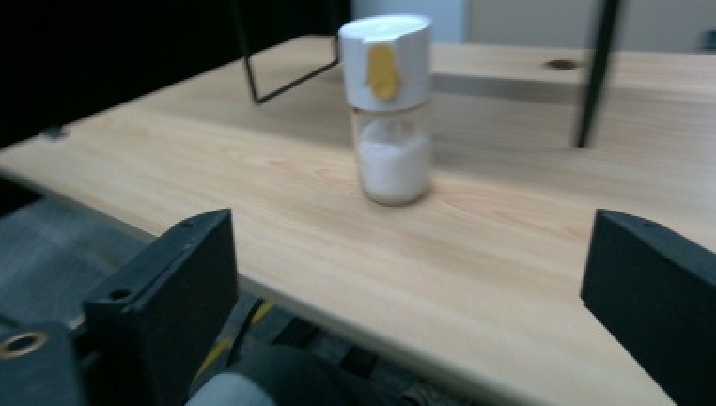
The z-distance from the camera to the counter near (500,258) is 299 millimeters.
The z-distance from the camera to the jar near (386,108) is 308 millimeters.
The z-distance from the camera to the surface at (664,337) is 72 millimeters.
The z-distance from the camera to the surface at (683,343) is 69 millimeters.
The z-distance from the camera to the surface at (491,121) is 502 millimeters.
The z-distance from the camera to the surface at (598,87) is 378 millimeters.
